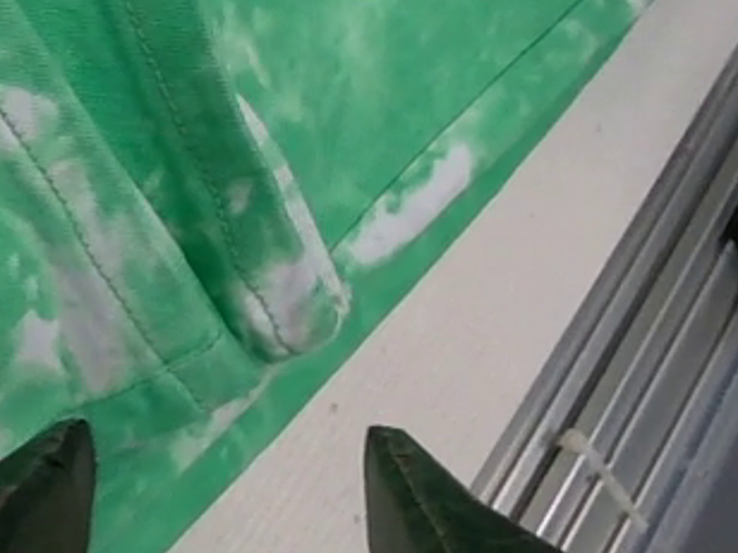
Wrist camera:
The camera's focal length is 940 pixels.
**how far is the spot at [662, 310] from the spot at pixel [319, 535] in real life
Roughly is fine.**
194 millimeters

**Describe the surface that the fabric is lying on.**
The fabric is lying on a flat, off-white surface.

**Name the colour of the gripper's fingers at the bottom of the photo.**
The gripper's fingers are black.

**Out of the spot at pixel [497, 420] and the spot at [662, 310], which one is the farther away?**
The spot at [662, 310]

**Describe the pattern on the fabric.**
The fabric has a blotchy, tie-dye-like pattern.

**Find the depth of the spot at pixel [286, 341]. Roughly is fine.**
206 millimeters

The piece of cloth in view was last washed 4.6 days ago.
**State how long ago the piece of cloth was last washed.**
The piece of cloth was last washed 4.6 days ago.

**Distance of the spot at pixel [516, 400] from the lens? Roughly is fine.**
341 millimeters

